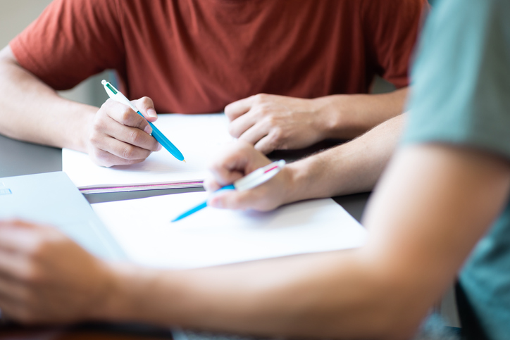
the depth at the spot at 332,171 in metres? No need to be exact. Use a full sentence. The spot at 332,171 has a depth from the camera of 0.77 m.
Which object lies further away from the lens, the spot at 483,7 or the blue ballpoint pen located at 244,184? Use a full sentence. Of the spot at 483,7 and the blue ballpoint pen located at 244,184, the more remote from the camera is the blue ballpoint pen located at 244,184.
What depth would a depth sensor at the camera report for the spot at 19,189 in metres? No need to be exact. Tell me briefly. The spot at 19,189 sits 0.75 m from the camera.
What is the distance between the camera and the spot at 330,116 in metres? No need to be exact. Use a full sentence. Measured from the camera, the spot at 330,116 is 0.93 m away.
I'd like to know the distance between the spot at 483,7 and the blue ballpoint pen located at 244,184. I need it in metres. No need to be exact. Use a full sentence. Taking depth into account, the spot at 483,7 and the blue ballpoint pen located at 244,184 are 0.31 m apart.
how far is it the spot at 330,116 to the spot at 19,189
I need it in metres. No need to be exact. Use a full sentence. The real-world distance between the spot at 330,116 and the spot at 19,189 is approximately 0.42 m.
